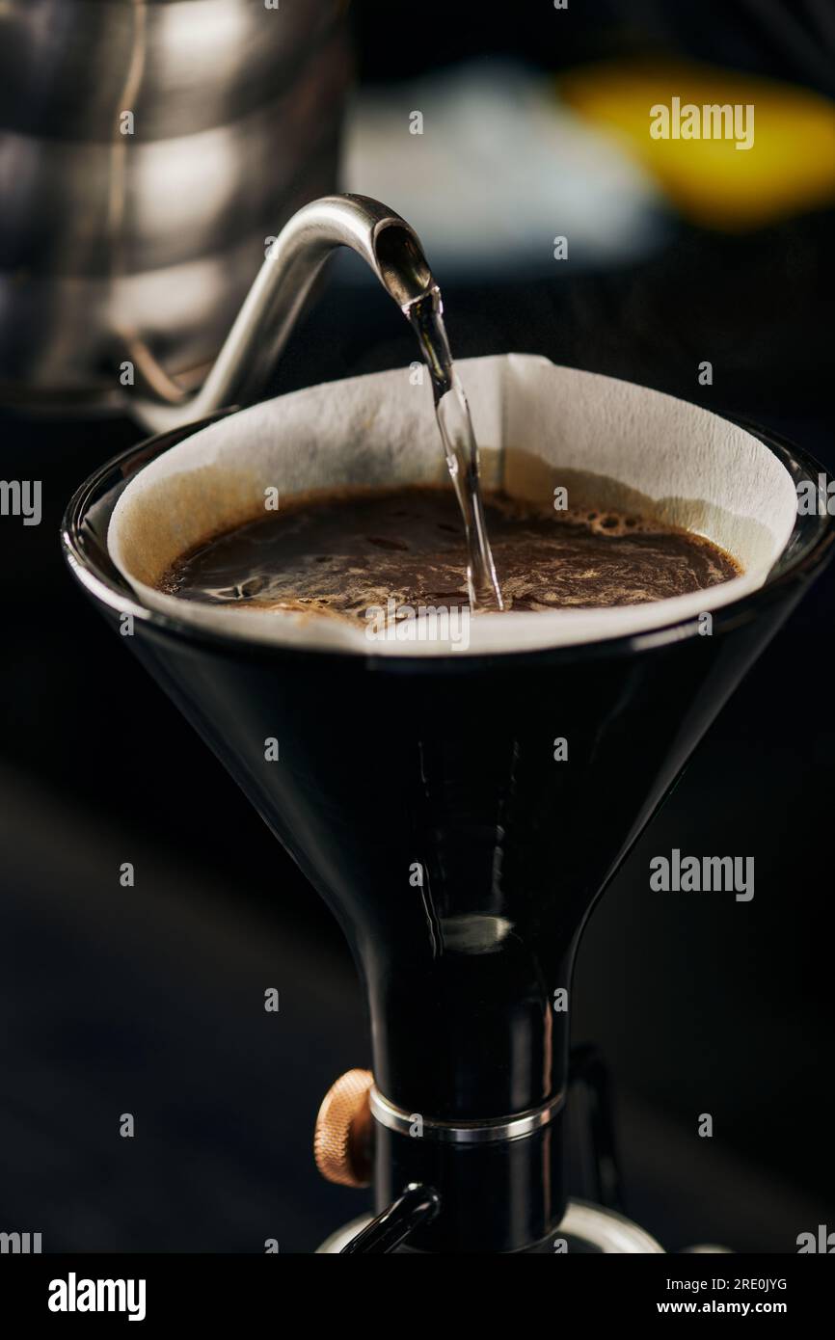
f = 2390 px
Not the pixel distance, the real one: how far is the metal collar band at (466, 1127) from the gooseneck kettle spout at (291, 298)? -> My estimate is 15.8 cm.
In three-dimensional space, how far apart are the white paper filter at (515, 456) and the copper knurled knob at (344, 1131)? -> About 12.8 cm.
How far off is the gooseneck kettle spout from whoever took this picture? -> I'd estimate 45.3 cm.
